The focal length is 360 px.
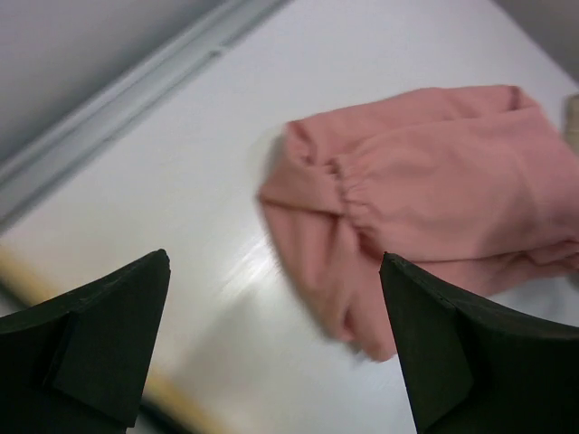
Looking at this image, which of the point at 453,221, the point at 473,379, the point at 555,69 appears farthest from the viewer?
the point at 555,69

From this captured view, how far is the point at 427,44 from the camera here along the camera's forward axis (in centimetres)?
47.7

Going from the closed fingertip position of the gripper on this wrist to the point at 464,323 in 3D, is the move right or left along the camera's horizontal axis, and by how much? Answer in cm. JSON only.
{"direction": "right", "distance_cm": 4.6}

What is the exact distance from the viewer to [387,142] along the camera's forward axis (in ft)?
1.29

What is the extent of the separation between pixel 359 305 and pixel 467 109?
10.90 inches

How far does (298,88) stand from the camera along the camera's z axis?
41.2 cm

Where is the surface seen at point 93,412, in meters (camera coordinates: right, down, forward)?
(-0.052, 0.051, 0.091)

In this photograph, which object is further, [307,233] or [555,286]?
[555,286]

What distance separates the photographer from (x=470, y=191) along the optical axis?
1.324 feet

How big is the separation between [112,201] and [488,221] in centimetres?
39.8

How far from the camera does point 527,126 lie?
43.8cm

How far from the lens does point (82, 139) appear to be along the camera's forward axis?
1.131 feet

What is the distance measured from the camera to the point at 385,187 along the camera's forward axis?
1.256 ft

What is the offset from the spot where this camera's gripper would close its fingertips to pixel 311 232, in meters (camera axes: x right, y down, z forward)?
(0.026, -0.003, 0.207)

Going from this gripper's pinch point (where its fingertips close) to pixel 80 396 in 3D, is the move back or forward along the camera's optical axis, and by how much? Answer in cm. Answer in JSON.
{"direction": "back", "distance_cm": 6.4}

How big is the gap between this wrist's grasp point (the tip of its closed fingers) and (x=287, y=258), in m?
0.22

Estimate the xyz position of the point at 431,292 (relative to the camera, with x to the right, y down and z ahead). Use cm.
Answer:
(3.9, 2.1, 9.9)

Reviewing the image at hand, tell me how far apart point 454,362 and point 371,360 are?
0.31 meters

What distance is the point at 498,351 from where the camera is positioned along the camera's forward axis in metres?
0.07

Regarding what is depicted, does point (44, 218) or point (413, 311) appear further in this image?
point (44, 218)

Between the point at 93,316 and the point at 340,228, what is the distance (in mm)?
281

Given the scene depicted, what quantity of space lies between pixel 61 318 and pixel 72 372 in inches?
0.53

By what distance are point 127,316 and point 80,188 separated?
0.28 metres

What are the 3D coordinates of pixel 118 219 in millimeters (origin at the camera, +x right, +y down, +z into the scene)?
(-167, 2, 336)

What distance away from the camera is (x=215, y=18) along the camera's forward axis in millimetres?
409

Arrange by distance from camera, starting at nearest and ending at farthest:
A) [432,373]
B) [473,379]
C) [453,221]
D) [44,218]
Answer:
1. [473,379]
2. [432,373]
3. [44,218]
4. [453,221]
